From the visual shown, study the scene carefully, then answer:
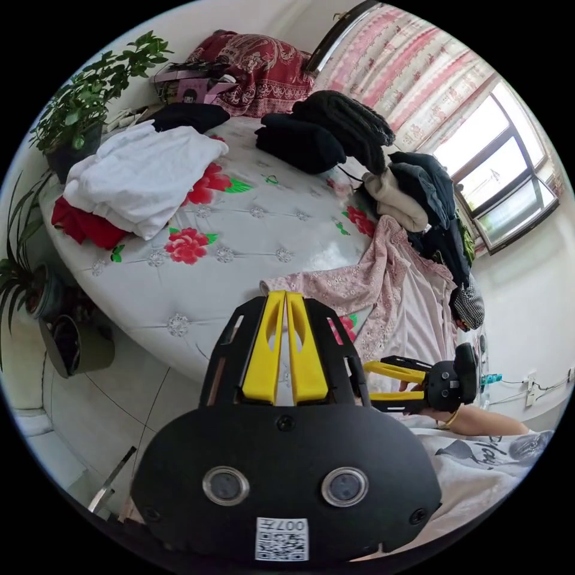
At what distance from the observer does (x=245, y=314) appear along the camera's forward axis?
0.096m

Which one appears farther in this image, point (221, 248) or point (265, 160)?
point (265, 160)

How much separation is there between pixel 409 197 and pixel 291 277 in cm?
52.7

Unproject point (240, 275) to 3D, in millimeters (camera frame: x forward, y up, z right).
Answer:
(258, 29, -81)

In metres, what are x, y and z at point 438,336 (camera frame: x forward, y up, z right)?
(0.440, -0.149, 0.512)

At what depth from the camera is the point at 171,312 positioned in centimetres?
19.5

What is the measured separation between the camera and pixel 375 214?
55.0cm

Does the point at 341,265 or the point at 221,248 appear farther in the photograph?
the point at 341,265

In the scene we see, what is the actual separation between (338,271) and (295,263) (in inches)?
3.66

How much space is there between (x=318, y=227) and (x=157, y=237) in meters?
0.334

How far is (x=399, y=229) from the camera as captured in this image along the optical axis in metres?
0.498

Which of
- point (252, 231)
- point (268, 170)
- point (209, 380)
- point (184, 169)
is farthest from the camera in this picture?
point (268, 170)

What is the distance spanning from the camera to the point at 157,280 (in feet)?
0.654

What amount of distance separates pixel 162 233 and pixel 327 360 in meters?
0.309

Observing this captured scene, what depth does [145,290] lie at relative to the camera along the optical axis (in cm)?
18.6

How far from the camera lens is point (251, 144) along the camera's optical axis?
0.421m

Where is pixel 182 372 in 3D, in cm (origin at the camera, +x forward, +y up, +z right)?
(18.8, -10.8, -15.1)

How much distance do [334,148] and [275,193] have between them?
0.228m

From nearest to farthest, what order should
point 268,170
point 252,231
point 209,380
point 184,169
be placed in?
point 209,380 → point 184,169 → point 252,231 → point 268,170

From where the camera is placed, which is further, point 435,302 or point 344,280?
point 435,302

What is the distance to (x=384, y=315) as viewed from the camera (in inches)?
14.08

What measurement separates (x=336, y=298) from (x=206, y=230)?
0.864 feet

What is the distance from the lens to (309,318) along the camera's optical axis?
3.80 inches
